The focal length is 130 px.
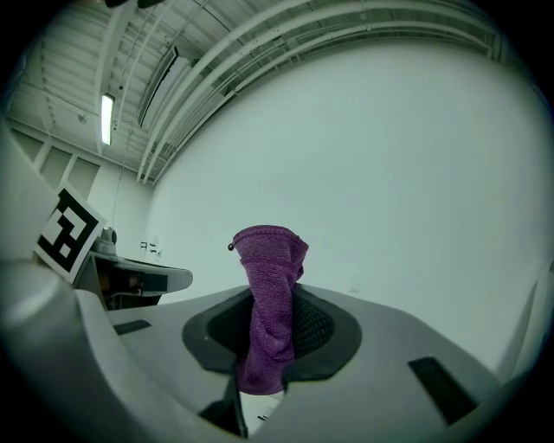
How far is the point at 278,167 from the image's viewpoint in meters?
0.497

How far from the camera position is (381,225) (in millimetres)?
281

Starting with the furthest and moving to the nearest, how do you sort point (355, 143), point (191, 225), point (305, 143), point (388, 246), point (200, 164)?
point (200, 164) → point (191, 225) → point (305, 143) → point (355, 143) → point (388, 246)

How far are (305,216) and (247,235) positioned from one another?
31.6 centimetres

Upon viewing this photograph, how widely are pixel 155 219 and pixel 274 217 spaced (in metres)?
2.041

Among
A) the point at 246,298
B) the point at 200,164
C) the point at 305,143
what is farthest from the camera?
the point at 200,164

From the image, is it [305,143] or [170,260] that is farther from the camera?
[170,260]

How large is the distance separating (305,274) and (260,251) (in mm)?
305

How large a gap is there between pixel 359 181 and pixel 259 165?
16.09 inches

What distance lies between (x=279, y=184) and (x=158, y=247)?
1469 millimetres

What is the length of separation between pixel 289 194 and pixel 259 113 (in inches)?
25.66

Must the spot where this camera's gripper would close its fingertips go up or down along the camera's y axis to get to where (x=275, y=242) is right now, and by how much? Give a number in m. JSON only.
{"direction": "up", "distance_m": 0.035}

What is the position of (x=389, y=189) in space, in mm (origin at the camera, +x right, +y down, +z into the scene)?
(301, -78, 285)

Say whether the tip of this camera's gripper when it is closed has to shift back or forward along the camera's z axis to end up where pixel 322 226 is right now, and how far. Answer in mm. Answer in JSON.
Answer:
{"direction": "forward", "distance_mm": 253}

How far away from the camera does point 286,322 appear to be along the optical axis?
75mm

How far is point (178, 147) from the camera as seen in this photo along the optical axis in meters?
1.480

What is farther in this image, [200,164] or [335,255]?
[200,164]

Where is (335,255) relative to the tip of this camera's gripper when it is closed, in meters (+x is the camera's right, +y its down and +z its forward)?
(0.162, 0.045, 0.217)

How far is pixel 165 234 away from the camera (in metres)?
1.070

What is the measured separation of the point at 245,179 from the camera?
58.0 centimetres

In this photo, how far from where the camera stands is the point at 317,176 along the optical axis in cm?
40.4

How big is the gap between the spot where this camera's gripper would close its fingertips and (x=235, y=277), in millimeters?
445

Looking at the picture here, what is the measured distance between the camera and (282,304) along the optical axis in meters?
0.078

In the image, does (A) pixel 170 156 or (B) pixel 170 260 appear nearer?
(B) pixel 170 260

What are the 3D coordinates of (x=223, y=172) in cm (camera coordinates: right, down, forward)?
(-30.7, -26.7, 70.2)

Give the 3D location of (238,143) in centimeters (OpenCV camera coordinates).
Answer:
(-23.1, -45.5, 70.7)

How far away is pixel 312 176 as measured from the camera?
41.4 centimetres
